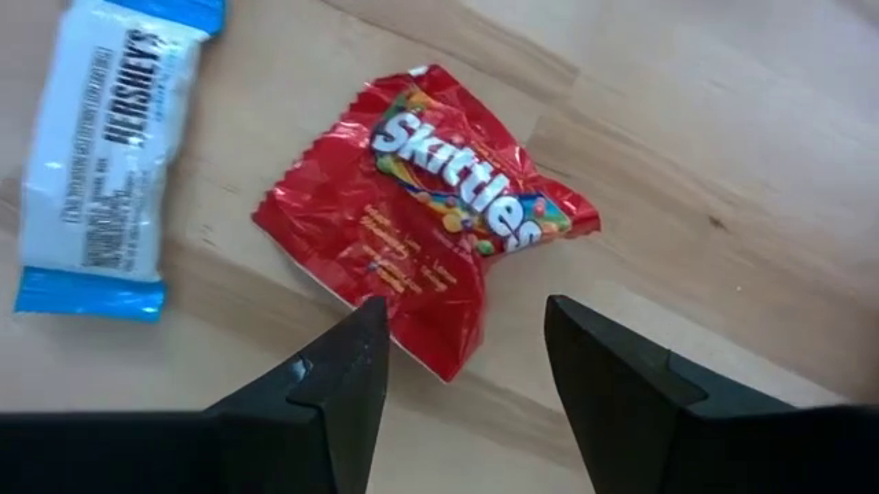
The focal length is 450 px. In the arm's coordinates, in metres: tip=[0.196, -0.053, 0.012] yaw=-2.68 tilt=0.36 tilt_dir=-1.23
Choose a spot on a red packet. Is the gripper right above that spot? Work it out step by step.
Red packet: at (440, 239)
Where the gripper would land: (475, 313)
Gap right in the image ≈ -0.010 m
Gap up in the image ≈ 0.021 m
Image right, in the arm's axes = (cos(yaw), sin(yaw)) = (cos(-2.68), sin(-2.68)) = (-0.895, -0.445)
Image up, in the arm's axes = (-sin(yaw), cos(yaw)) = (0.445, -0.895)
Move = gap right × image right + gap up × image up = -0.010 × (-0.895, -0.445) + 0.021 × (0.445, -0.895) = (0.018, -0.014) m
Goal = tip + move = (0.196, -0.053) + (0.018, -0.014) = (0.214, -0.067) m
Distance to move = √(0.018² + (-0.014)²) = 0.023 m
Lined up (within 0.02 m)? 0.023 ≥ 0.02, so no
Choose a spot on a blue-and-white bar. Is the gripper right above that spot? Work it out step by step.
Blue-and-white bar: at (118, 144)
Where the gripper would land: (475, 313)
Gap right in the image ≈ -0.092 m
Gap up in the image ≈ 0.044 m
Image right, in the arm's axes = (cos(yaw), sin(yaw)) = (cos(-2.68), sin(-2.68)) = (-0.895, -0.445)
Image up, in the arm's axes = (-sin(yaw), cos(yaw)) = (0.445, -0.895)
Move = gap right × image right + gap up × image up = -0.092 × (-0.895, -0.445) + 0.044 × (0.445, -0.895) = (0.102, 0.002) m
Goal = tip + move = (0.196, -0.053) + (0.102, 0.002) = (0.298, -0.051) m
Distance to move = √(0.102² + 0.002²) = 0.102 m
Lined up (within 0.02 m)? 0.102 ≥ 0.02, so no
